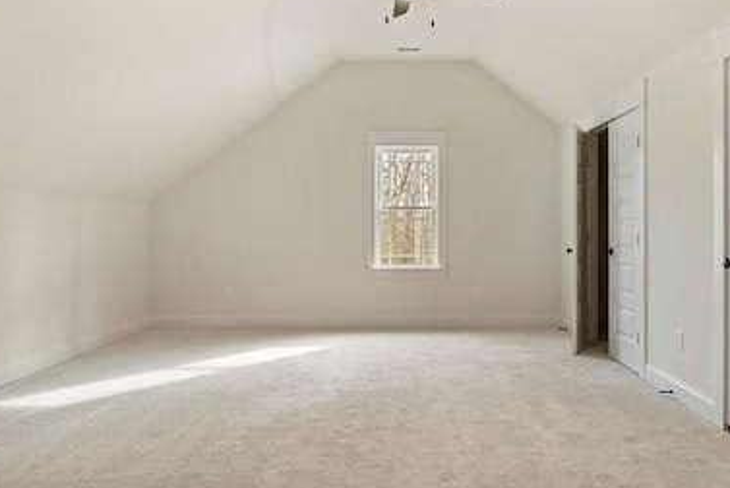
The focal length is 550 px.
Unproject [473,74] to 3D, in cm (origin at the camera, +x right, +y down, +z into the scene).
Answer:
(135, -209, 665)

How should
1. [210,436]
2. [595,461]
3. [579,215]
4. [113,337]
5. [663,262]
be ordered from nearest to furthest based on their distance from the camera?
1. [595,461]
2. [210,436]
3. [663,262]
4. [579,215]
5. [113,337]

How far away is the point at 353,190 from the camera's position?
679 cm

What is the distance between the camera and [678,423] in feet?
10.2

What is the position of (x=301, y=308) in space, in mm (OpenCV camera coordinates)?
(-756, 790, 6821)

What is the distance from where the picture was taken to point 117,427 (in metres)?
3.32

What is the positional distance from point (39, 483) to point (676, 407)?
353 centimetres

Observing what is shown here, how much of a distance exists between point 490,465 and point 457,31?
4.48 meters

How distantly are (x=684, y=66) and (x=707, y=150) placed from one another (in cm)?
65

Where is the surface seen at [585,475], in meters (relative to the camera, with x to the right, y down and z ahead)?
(1.01, 1.05, 2.45)

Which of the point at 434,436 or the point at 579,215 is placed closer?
the point at 434,436

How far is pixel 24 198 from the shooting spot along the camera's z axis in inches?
181

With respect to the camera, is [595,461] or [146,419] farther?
[146,419]

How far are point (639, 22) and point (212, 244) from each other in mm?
5224

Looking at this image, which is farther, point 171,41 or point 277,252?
point 277,252

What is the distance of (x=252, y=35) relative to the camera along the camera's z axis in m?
4.67

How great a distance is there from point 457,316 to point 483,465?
4.08 metres

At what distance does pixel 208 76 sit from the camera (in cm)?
490

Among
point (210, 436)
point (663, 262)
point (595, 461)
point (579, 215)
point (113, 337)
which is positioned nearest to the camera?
point (595, 461)

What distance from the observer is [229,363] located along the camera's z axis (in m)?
4.91

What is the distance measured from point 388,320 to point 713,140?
170 inches

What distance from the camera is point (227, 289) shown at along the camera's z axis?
6.88 m

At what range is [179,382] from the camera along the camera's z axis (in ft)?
14.1
